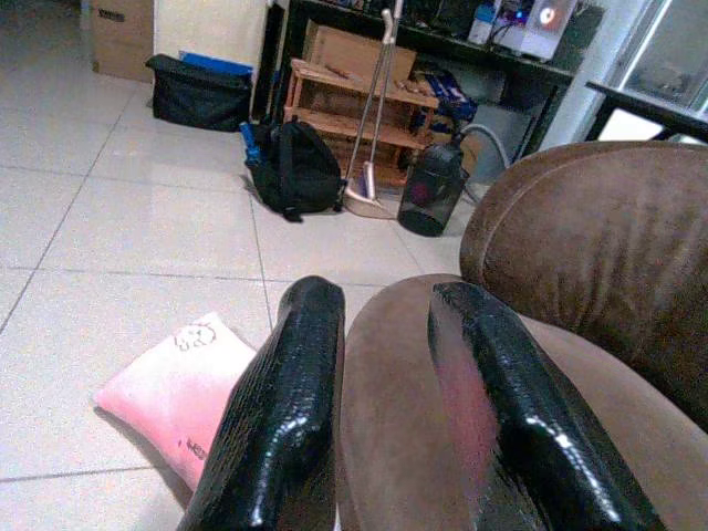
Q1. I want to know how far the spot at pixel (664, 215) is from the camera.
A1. Around 25.0 inches.

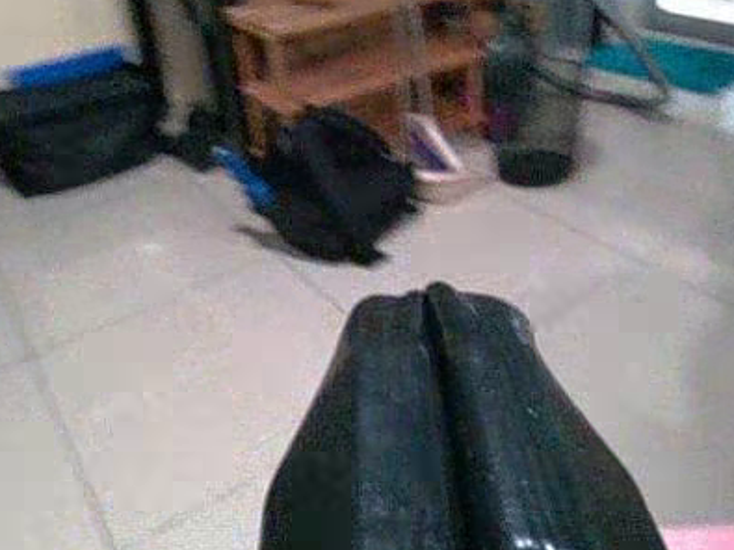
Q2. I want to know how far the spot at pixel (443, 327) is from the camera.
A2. Around 3.2 inches.

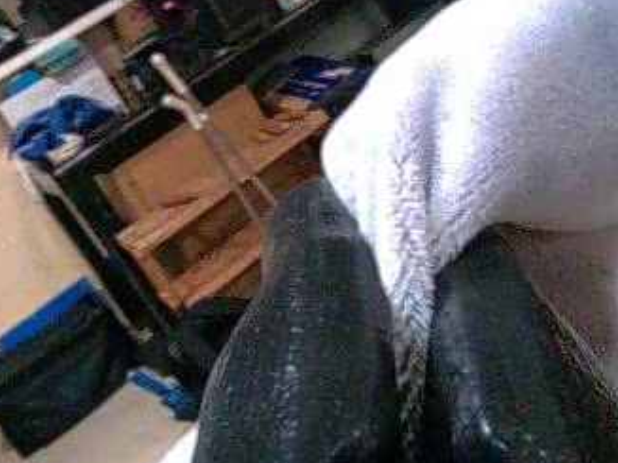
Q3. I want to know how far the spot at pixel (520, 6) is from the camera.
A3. Around 3.1 inches.

